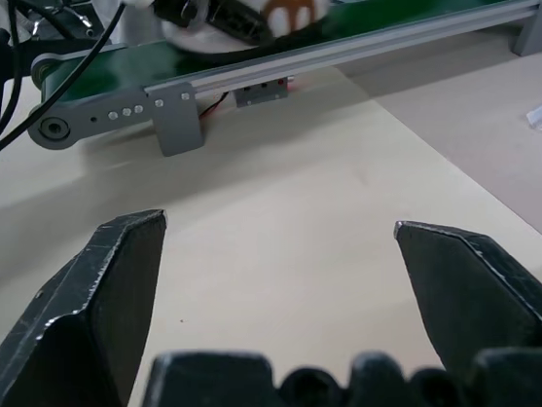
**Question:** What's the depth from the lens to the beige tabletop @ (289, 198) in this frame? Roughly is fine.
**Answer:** Approx. 32 cm

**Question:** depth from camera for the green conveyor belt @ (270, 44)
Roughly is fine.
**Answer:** Approx. 37 cm

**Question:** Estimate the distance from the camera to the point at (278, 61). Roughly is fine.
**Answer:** Approx. 36 cm

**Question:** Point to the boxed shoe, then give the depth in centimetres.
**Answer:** No boxed shoe visible

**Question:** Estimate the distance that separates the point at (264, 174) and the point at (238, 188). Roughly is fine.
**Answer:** Approx. 3 cm

